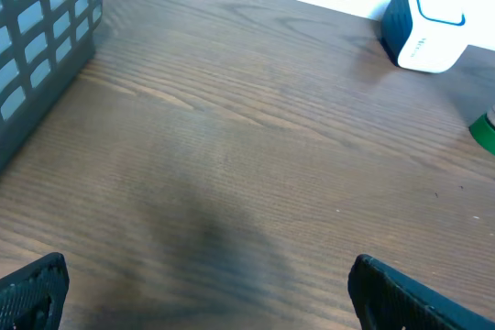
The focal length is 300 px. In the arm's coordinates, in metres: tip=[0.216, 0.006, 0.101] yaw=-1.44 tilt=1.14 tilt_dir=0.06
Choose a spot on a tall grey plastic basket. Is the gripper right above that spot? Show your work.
Tall grey plastic basket: at (1, 50)
Where the gripper would land: below the image
Gap right in the image ≈ -0.118 m
Gap up in the image ≈ 0.124 m
Image right, in the arm's axes = (cos(yaw), sin(yaw)) = (cos(-1.44), sin(-1.44)) = (0.130, -0.991)
Image up, in the arm's axes = (-sin(yaw), cos(yaw)) = (0.991, 0.130)
Move = gap right · image right + gap up · image up = -0.118 · (0.130, -0.991) + 0.124 · (0.991, 0.130) = (0.108, 0.133) m
Target = tip + move = (0.216, 0.006) + (0.108, 0.133) = (0.324, 0.139) m
Distance to move = √(0.108² + 0.133²) = 0.171 m
Lined up (within 0.02 m)? 0.171 ≥ 0.02, so no
